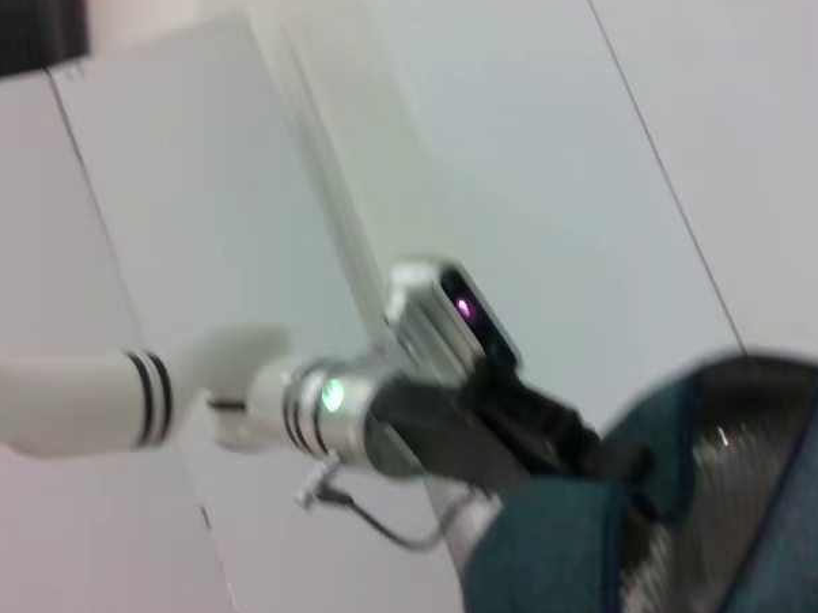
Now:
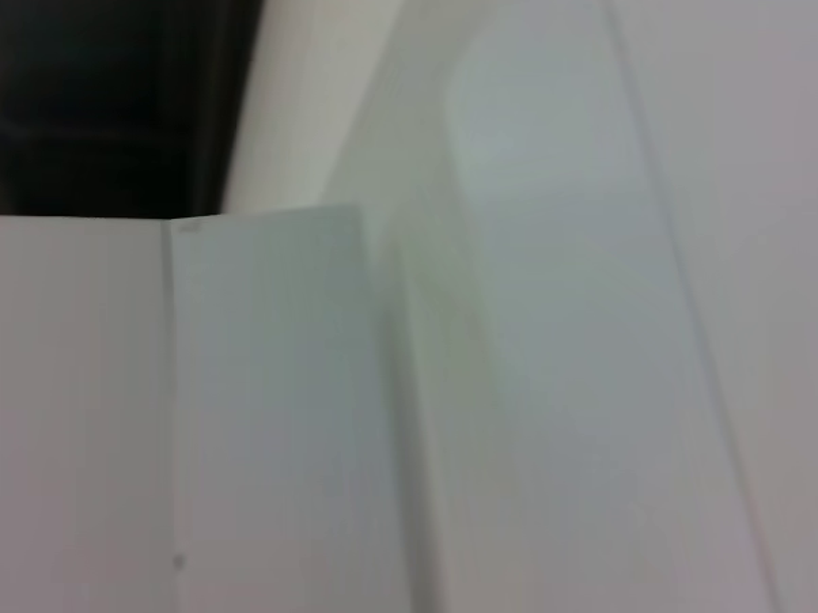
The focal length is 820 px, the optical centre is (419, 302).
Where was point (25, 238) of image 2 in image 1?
out of view
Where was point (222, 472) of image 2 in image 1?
[185, 299]
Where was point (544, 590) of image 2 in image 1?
[505, 313]
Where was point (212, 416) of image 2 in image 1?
[160, 251]
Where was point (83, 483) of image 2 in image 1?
[56, 338]
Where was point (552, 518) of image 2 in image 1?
[500, 249]
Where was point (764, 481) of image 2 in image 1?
[675, 145]
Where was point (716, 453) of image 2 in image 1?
[632, 135]
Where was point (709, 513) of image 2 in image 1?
[634, 190]
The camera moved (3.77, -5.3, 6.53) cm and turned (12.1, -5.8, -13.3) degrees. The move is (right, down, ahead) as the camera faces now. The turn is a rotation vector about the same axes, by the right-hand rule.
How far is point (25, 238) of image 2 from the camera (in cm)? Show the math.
Same point in image 1: out of view, so can't triangulate
Estimated depth ≈ 130.0 cm
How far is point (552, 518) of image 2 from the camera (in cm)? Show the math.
Same point in image 1: (500, 249)
Lens distortion: small
Without the rotation = (500, 249) rotated by (-12.1, 5.8, 13.3) degrees = (576, 453)
Disparity in y = 453 − 518 = -65 px
Pixels from centre = 453 − 302 = 151 px
Depth = (focal length × move down − pixels from centre × move ahead) ÷ disparity = (820 × (-5.3) − 151 × 6.53) ÷ (-65) = (-4346 − 986.03) ÷ (-65) = -5332.03 ÷ (-65) = 82.0 cm
